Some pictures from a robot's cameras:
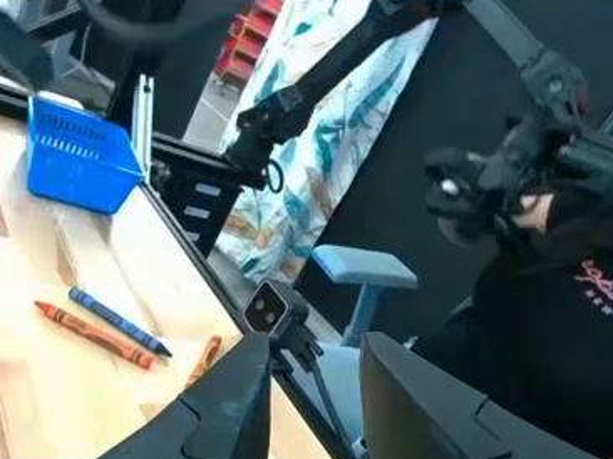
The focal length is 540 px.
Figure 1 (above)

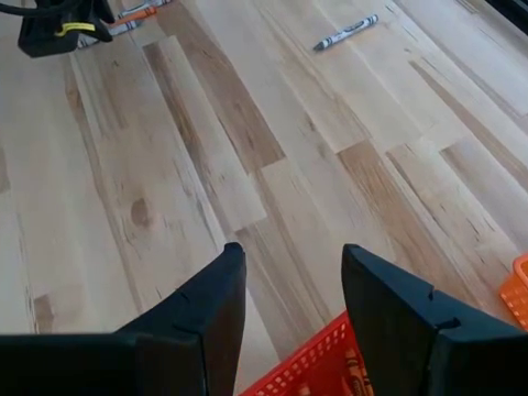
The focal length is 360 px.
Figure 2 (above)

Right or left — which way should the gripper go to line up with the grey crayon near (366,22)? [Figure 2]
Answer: Right
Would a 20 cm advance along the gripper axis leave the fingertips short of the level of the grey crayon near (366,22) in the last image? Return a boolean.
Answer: True
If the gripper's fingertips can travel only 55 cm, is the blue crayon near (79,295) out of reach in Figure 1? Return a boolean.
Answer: False
